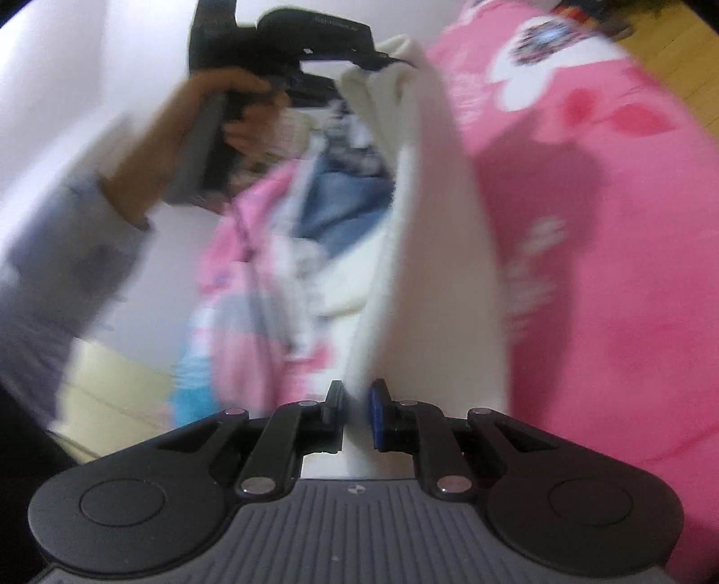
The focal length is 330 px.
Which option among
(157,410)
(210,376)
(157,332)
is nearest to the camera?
(210,376)

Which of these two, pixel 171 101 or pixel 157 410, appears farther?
pixel 157 410

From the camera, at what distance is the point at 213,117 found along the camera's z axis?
6.73 inches

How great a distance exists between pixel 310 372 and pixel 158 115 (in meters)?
0.501

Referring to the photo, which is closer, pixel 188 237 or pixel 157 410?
pixel 157 410

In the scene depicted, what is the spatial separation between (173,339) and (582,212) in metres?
2.549

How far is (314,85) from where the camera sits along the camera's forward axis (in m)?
0.224

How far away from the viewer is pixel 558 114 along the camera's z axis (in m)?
0.213

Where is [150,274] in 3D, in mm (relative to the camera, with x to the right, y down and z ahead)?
(-1677, -268, 2333)

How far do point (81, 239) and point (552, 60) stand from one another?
0.436 m

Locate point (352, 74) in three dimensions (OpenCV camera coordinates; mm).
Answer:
(-4, -175, 208)

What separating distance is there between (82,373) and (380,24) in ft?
8.587

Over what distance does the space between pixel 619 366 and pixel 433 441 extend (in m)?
0.118

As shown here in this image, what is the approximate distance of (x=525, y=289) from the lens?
20.2 centimetres

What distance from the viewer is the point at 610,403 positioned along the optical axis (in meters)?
0.120

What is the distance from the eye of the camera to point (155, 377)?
1.747 meters

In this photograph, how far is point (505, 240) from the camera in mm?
239

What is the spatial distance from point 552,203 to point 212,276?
1.241 m

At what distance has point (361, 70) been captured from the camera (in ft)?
0.676

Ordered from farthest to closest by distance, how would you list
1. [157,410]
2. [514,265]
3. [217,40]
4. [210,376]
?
[157,410]
[210,376]
[514,265]
[217,40]

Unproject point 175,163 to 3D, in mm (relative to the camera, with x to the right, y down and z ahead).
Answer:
(-114, -90, 173)

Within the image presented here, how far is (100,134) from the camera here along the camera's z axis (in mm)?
1792

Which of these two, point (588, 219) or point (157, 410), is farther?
point (157, 410)
